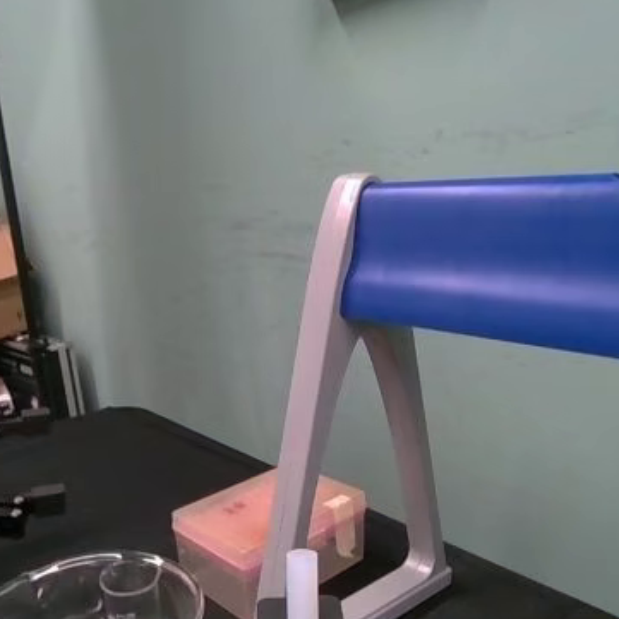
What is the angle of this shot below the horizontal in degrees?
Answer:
~12°
